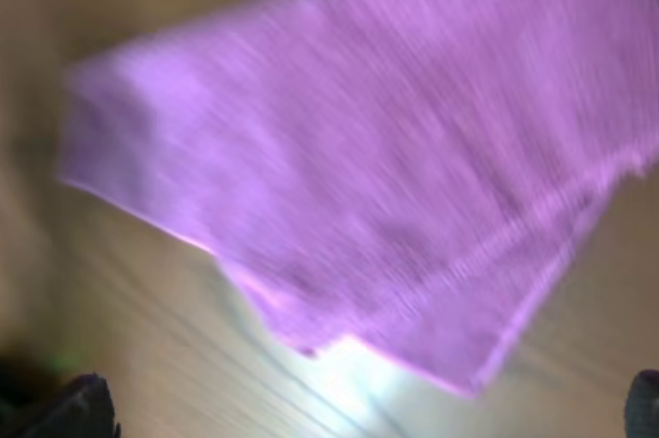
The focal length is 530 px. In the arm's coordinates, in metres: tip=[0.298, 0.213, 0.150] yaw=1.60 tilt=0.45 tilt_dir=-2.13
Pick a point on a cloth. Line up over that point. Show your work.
Cloth: pixel (378, 131)
Where the gripper would land: (495, 237)
Gap right in the image ≈ -0.058 m
Gap up in the image ≈ 0.047 m
Image right, in the arm's axes = (cos(yaw), sin(yaw)) = (cos(1.60), sin(1.60)) = (-0.029, 1.000)
Image up, in the arm's axes = (-sin(yaw), cos(yaw)) = (-1.000, -0.029)
Move = gap right · image right + gap up · image up = -0.058 · (-0.029, 1.000) + 0.047 · (-1.000, -0.029) = (-0.045, -0.059) m
New position = tip + move = (0.298, 0.213) + (-0.045, -0.059) = (0.253, 0.154) m
Distance to move = √((-0.045)² + (-0.059)²) = 0.074 m
Lined up to begin with (within 0.02 m)? 0.074 ≥ 0.02, so no
